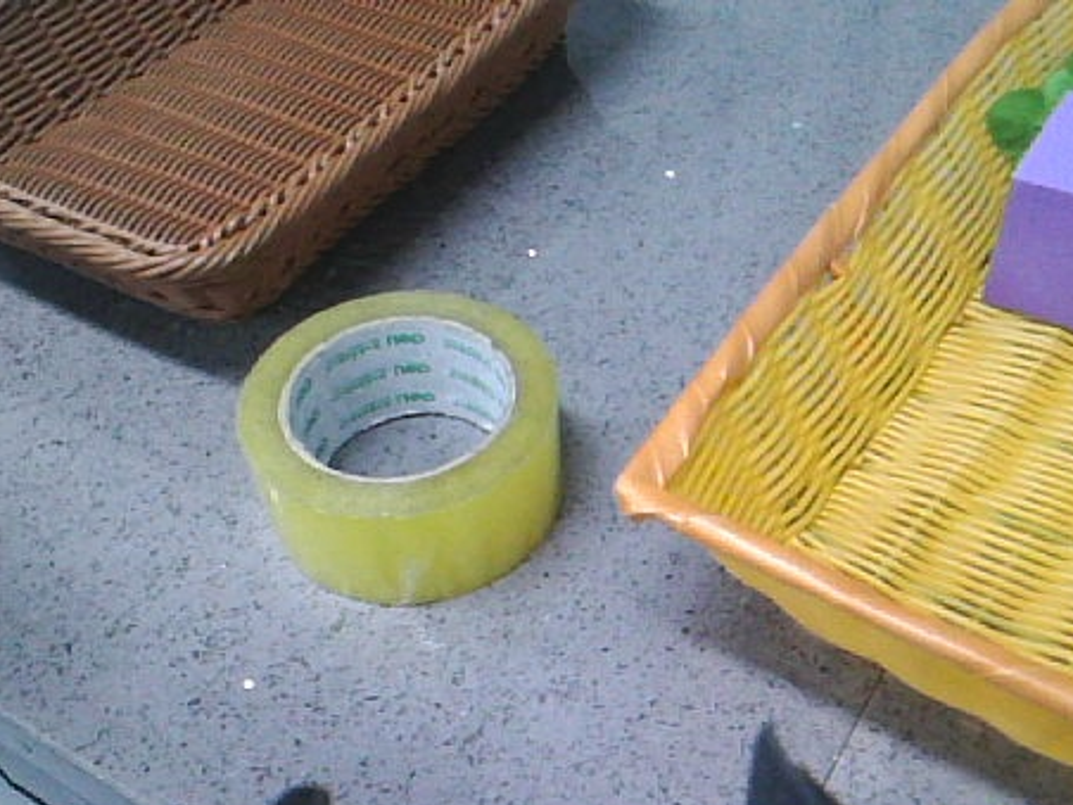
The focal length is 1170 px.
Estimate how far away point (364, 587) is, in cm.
39.8
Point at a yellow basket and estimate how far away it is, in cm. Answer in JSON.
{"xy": [1033, 516], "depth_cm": 39.8}
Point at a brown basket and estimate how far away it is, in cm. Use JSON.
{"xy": [174, 148], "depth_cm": 56.3}
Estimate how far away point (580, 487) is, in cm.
43.4
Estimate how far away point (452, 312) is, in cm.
42.5
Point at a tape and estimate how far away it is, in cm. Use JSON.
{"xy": [430, 535], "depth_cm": 37.7}
